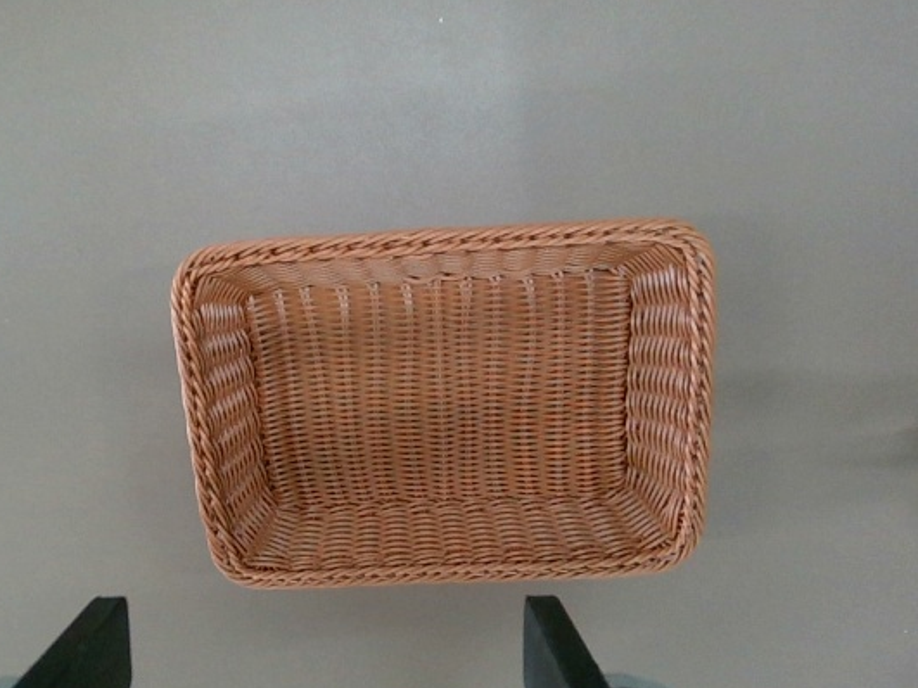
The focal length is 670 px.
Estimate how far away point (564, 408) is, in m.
0.484
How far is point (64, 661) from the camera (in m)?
0.122
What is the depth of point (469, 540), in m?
0.472
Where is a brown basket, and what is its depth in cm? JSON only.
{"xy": [424, 403], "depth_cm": 48.8}
